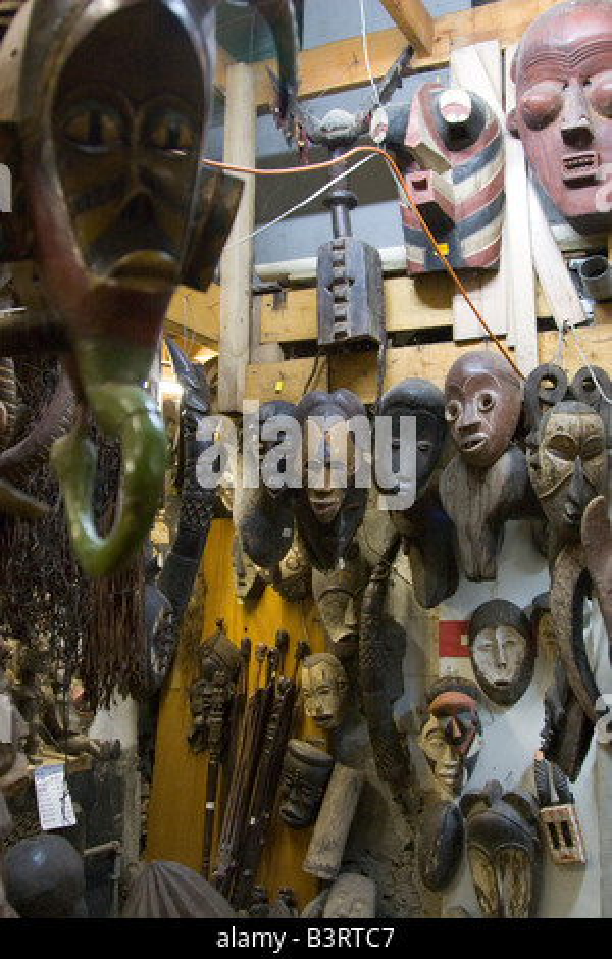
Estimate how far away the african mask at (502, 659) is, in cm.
239.6
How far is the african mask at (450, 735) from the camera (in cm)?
234.0
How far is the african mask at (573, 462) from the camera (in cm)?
193.6
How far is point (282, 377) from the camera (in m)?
2.691
